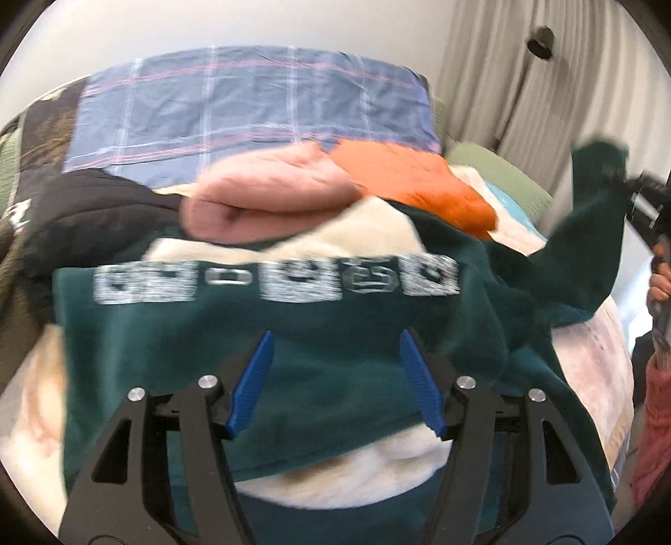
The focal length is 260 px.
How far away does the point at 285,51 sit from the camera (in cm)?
72.8

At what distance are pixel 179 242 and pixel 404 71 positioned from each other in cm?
127.2

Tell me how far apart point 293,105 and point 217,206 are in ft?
2.507

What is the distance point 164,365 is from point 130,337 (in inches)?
1.27

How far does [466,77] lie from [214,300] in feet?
5.366

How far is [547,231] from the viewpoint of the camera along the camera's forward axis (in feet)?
3.014

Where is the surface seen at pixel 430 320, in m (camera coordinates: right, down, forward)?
(0.081, 0.045, 0.207)

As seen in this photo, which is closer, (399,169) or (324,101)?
(399,169)

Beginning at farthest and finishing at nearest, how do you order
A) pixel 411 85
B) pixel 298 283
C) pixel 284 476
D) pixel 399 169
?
pixel 411 85 → pixel 399 169 → pixel 298 283 → pixel 284 476

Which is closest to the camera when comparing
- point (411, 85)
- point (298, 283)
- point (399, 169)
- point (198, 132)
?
point (298, 283)

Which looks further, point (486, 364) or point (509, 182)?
point (509, 182)

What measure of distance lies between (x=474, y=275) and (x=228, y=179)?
26.8 centimetres

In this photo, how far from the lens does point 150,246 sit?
0.193 metres

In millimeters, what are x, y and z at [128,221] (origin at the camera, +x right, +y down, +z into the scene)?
(-208, -47, 195)

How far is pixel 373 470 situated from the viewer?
11.8 cm

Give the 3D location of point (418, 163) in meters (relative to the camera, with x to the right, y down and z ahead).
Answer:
(0.146, -0.186, 0.417)

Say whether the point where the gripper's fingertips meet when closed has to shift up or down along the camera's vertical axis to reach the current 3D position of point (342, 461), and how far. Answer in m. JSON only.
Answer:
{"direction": "down", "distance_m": 0.080}

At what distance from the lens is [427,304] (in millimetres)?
210

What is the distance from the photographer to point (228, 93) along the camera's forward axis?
2.270 ft

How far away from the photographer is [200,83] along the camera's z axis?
0.636 metres

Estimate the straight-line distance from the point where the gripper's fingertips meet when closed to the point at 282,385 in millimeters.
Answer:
57

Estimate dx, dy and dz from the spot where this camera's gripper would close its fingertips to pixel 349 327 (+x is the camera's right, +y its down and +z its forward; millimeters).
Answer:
(10, 9, 60)

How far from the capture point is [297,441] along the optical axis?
127 millimetres

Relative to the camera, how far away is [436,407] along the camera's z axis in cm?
6.7

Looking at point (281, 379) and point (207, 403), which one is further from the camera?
point (281, 379)

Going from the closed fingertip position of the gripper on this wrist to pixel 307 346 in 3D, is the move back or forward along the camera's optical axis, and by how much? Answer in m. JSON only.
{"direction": "forward", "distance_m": 0.046}

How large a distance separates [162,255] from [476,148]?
4.372 ft
